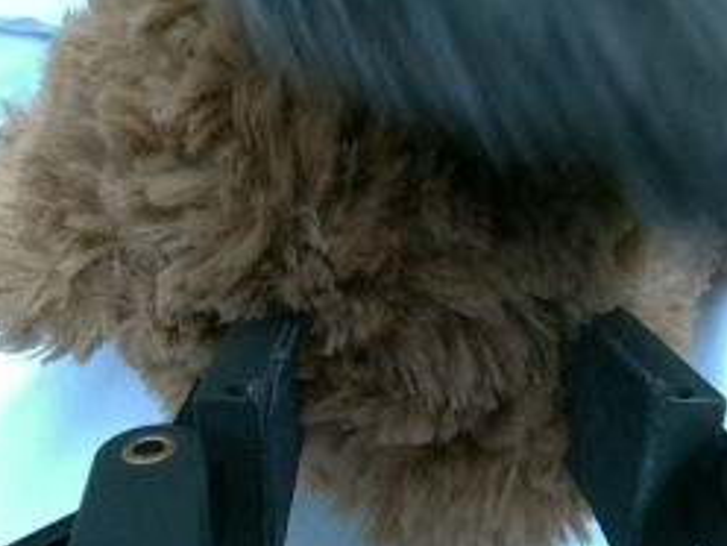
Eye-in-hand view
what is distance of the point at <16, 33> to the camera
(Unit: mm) Approximately 320 mm.
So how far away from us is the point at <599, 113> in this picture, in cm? Close to 6.5 cm.
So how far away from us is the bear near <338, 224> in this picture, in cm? 8.6 cm or so.
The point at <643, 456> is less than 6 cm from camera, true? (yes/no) no
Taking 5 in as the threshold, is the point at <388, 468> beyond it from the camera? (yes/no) no
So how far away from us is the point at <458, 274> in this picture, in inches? Roughly 3.4 in from the viewpoint.
